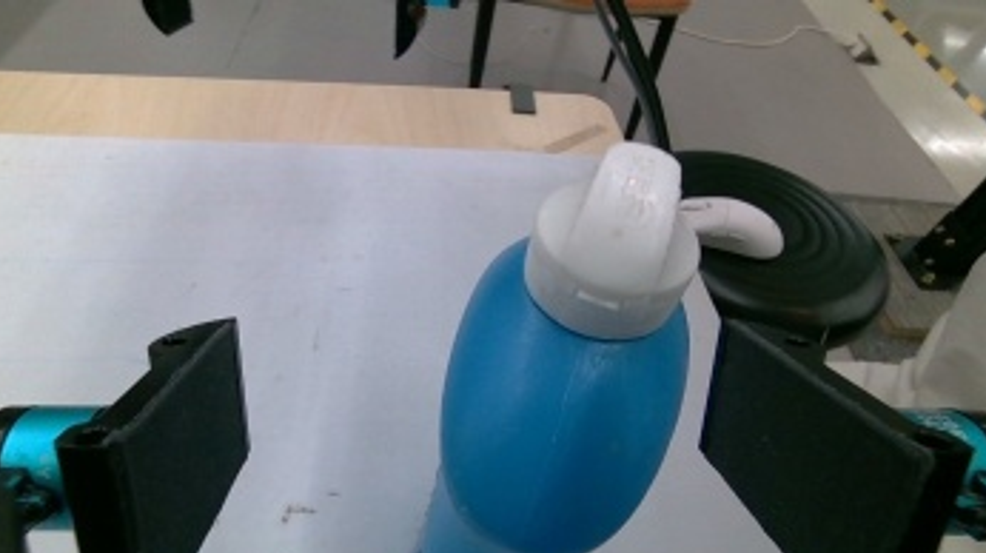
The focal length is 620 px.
Query: Quick one: is the cap at (611,249) under 5 cm wide? Yes or no?
Result: Yes.
Query: Measure how far the bottle at (565,369) and the cap at (611,249) are from each other. Tell me briefly.
Result: Around 2.5 cm.
